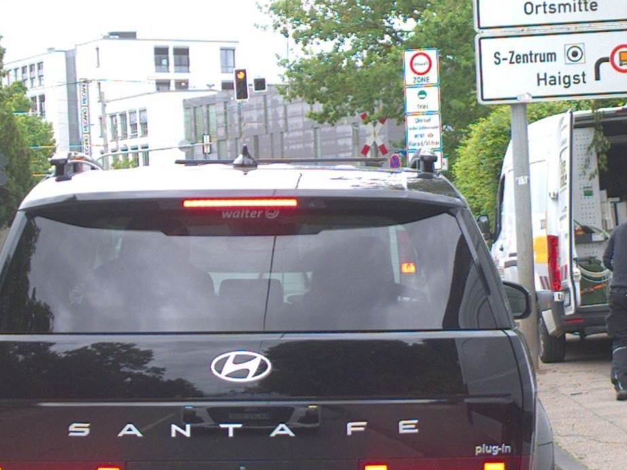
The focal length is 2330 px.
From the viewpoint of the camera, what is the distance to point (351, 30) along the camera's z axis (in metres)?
62.5

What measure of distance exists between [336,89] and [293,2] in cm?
283

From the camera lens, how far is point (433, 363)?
648cm

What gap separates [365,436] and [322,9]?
56332mm

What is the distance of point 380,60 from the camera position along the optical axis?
203 ft

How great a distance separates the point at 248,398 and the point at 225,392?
0.30m

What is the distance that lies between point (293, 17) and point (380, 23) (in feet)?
8.35

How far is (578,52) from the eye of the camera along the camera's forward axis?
2328 cm

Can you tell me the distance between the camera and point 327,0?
65.3 m

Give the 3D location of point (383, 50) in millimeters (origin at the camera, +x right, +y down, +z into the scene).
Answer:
(1874, -4907, 62555)

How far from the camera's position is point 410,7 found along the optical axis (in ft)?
209

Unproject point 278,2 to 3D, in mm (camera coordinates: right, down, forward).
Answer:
(-950, -6242, 63076)

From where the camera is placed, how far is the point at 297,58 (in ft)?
214

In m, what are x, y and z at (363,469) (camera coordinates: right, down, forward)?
(0.14, 0.64, 6.42)

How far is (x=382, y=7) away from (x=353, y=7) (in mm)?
1996

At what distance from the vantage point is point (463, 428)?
6.39 m

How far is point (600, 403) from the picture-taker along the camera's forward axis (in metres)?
19.4
